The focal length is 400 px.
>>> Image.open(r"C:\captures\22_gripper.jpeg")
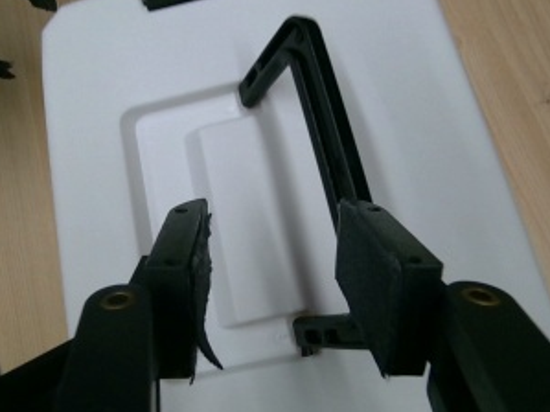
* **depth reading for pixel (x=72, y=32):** 17.2 cm
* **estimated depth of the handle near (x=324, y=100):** 12.4 cm
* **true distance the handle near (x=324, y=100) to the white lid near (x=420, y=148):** 5.7 cm
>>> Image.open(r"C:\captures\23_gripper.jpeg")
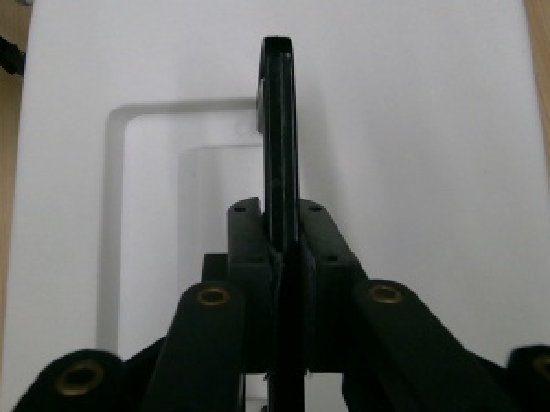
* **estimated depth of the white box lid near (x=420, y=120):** 13.1 cm
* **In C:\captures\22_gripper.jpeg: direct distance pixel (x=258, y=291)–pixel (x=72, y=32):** 14.2 cm
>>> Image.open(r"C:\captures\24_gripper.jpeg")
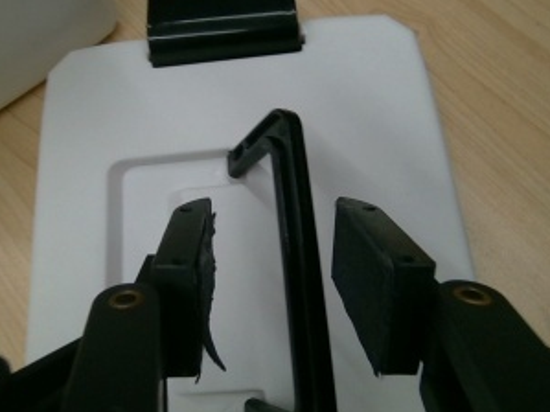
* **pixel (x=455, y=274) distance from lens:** 16.0 cm
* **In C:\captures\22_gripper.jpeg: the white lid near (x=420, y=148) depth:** 16.2 cm
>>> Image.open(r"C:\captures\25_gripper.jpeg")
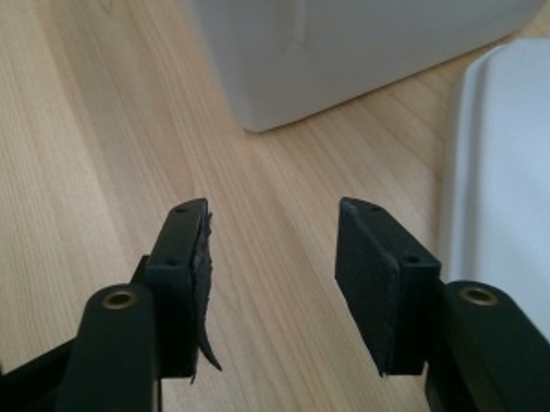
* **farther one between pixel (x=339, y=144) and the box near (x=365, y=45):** Pixel (x=339, y=144)
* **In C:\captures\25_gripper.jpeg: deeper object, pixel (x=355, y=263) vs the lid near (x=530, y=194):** The lid near (x=530, y=194)
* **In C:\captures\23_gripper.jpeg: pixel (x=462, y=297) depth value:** 11.8 cm
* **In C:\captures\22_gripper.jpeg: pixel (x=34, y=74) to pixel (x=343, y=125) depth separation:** 20.6 cm
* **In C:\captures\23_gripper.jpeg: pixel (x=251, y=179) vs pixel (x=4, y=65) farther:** Pixel (x=4, y=65)
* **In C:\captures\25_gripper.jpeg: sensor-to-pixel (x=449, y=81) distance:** 20.5 cm
